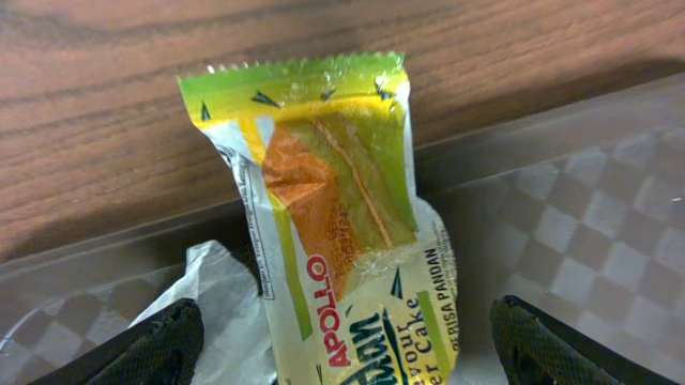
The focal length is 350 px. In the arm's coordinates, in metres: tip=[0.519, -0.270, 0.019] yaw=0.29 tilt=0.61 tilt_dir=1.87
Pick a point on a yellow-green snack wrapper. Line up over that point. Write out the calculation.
Yellow-green snack wrapper: pixel (333, 215)
Where the gripper would land: (341, 316)
Error right in the picture ≈ -0.003 m
Error up in the picture ≈ 0.026 m
Picture right, in the arm's axes = (cos(yaw), sin(yaw)) = (cos(0.29), sin(0.29)) = (0.958, 0.286)
Picture up, in the arm's axes = (-sin(yaw), cos(yaw)) = (-0.286, 0.958)
Move = error right · picture right + error up · picture up = -0.003 · (0.958, 0.286) + 0.026 · (-0.286, 0.958) = (-0.010, 0.024) m
Target = tip + move = (0.519, -0.270) + (-0.010, 0.024) = (0.509, -0.246) m
Distance to move = √((-0.010)² + 0.024²) = 0.026 m
Lined up before the move (within 0.02 m)? 0.026 ≥ 0.02, so no
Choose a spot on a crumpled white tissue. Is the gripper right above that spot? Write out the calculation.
Crumpled white tissue: pixel (215, 305)
Where the gripper would land: (341, 316)
Error right in the picture ≈ -0.034 m
Error up in the picture ≈ 0.003 m
Picture right, in the arm's axes = (cos(yaw), sin(yaw)) = (cos(0.29), sin(0.29)) = (0.958, 0.286)
Picture up, in the arm's axes = (-sin(yaw), cos(yaw)) = (-0.286, 0.958)
Move = error right · picture right + error up · picture up = -0.034 · (0.958, 0.286) + 0.003 · (-0.286, 0.958) = (-0.033, -0.007) m
Target = tip + move = (0.519, -0.270) + (-0.033, -0.007) = (0.486, -0.277) m
Distance to move = √((-0.033)² + (-0.007)²) = 0.034 m
Lined up (within 0.02 m)? 0.034 ≥ 0.02, so no
